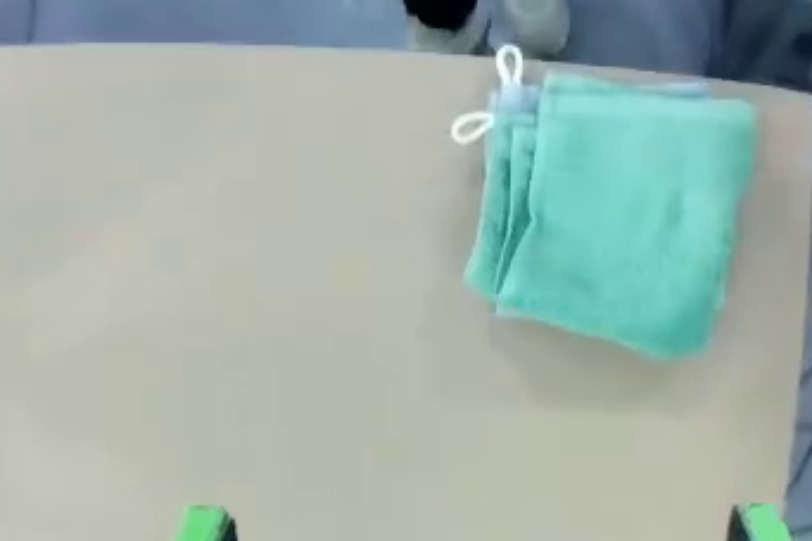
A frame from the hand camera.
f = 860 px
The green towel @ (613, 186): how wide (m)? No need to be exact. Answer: about 0.19 meters
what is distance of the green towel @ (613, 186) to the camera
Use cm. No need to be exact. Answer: about 60 centimeters
